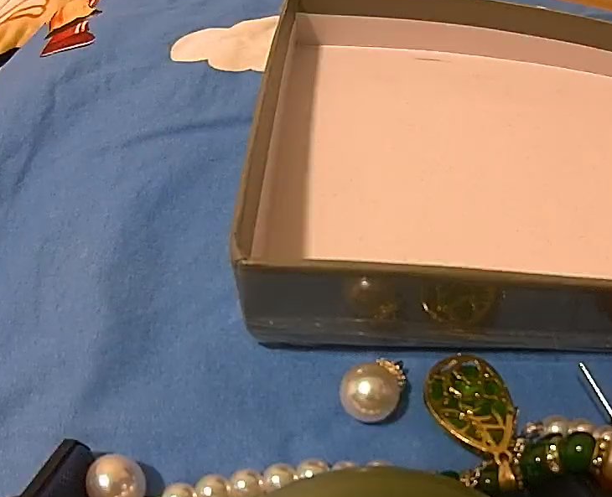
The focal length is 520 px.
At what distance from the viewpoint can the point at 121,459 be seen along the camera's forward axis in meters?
0.101

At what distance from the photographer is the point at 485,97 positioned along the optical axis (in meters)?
0.207

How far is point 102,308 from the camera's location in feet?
0.451

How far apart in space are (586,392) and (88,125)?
0.204 m

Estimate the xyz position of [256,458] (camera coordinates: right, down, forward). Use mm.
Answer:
(-11, 47, 110)

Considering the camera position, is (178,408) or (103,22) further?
(103,22)

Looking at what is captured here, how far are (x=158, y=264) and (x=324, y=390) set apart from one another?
0.063 m

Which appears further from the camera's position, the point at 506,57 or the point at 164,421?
the point at 506,57

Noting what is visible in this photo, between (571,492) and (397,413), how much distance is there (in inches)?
1.83

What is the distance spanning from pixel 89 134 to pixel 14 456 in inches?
5.18

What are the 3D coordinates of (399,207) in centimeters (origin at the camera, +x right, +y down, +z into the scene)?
(2.9, -1.3, 16.1)

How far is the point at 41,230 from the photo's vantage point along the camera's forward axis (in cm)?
15.9

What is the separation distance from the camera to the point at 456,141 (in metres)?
0.185

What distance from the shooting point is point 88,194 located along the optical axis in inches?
6.68

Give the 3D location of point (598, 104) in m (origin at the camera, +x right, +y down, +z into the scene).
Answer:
(0.136, -0.071, 0.210)

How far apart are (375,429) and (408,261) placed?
5.1 cm

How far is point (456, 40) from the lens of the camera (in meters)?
0.229

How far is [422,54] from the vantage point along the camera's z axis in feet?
0.758

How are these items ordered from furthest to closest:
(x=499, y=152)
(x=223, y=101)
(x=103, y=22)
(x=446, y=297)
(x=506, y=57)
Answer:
1. (x=103, y=22)
2. (x=506, y=57)
3. (x=223, y=101)
4. (x=499, y=152)
5. (x=446, y=297)

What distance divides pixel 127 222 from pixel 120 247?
11 millimetres

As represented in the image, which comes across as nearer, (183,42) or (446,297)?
(446,297)

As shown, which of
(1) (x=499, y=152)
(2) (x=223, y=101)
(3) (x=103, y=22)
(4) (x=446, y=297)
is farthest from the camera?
(3) (x=103, y=22)

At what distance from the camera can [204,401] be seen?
0.392ft
